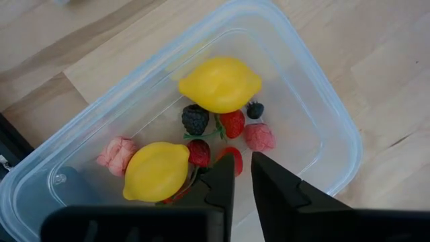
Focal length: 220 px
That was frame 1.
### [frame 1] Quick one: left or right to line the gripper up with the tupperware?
left

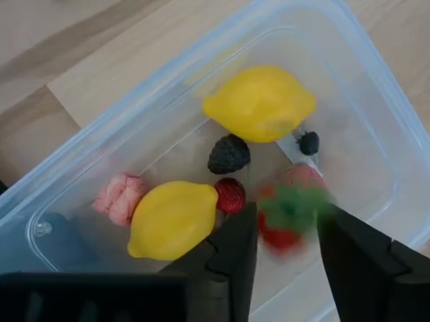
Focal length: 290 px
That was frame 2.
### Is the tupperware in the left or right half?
right

